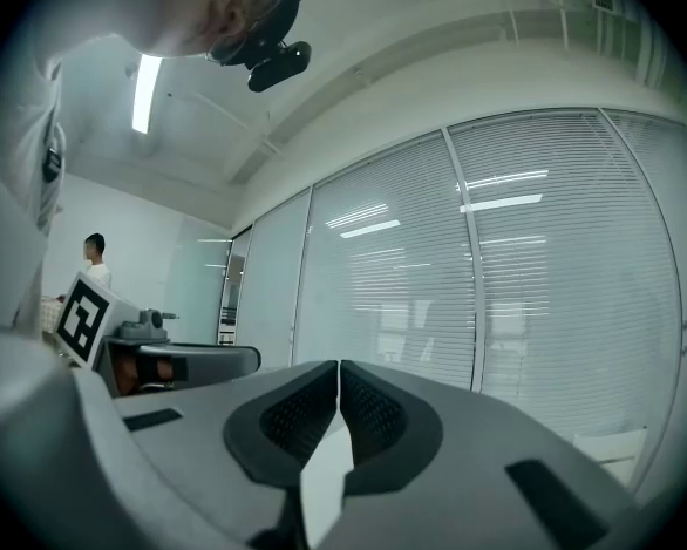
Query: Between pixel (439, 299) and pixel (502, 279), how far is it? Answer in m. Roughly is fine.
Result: approx. 0.28 m
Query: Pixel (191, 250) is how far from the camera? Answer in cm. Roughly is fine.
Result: approx. 238 cm
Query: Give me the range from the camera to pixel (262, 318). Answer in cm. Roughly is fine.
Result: approx. 156 cm
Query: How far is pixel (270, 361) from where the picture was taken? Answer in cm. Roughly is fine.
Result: approx. 135 cm
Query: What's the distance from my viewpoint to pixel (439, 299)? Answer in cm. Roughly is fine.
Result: approx. 72 cm
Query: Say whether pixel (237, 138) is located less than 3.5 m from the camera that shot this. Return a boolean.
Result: true
